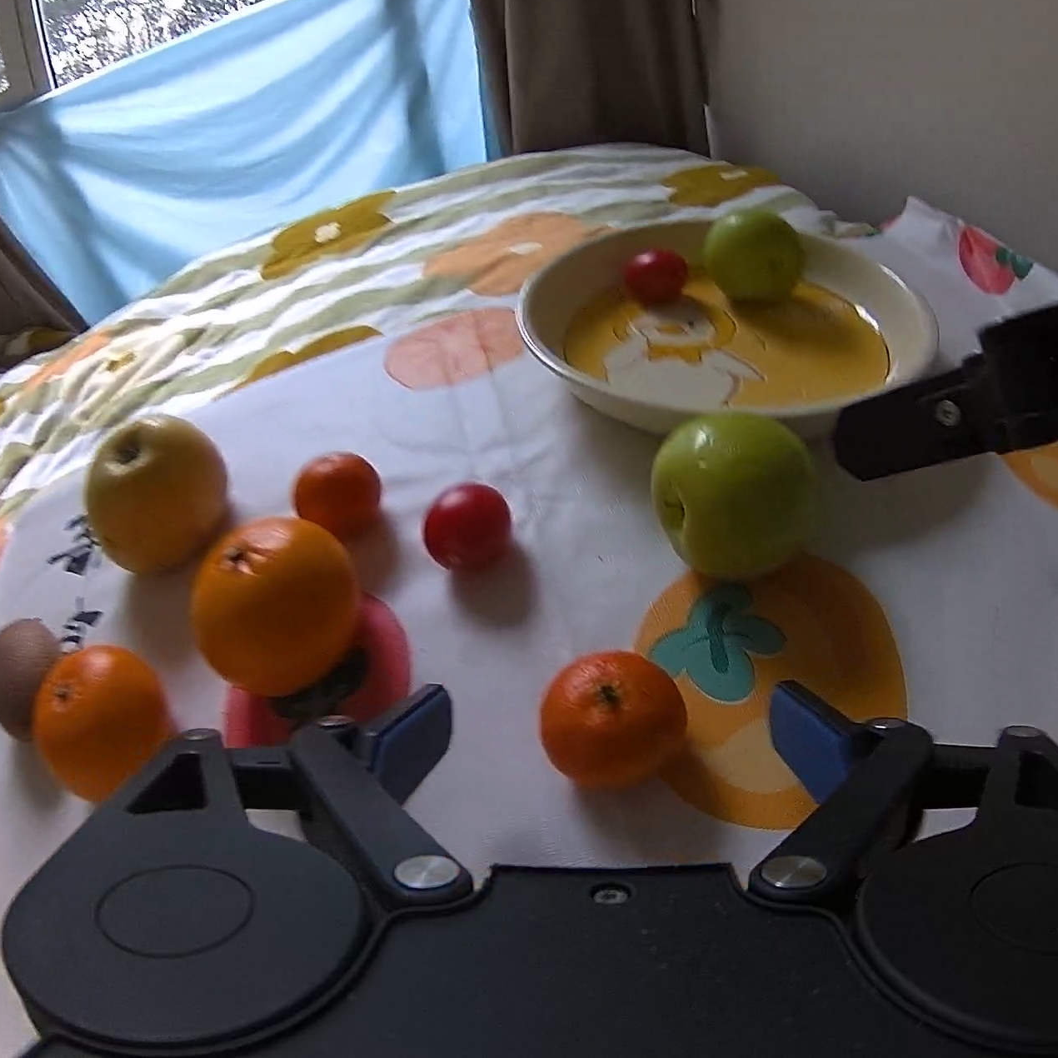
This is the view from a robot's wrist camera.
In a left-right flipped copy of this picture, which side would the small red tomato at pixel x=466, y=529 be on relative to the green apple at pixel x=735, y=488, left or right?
Right
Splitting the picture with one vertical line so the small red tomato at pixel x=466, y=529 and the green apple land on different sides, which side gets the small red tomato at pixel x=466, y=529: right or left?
Left
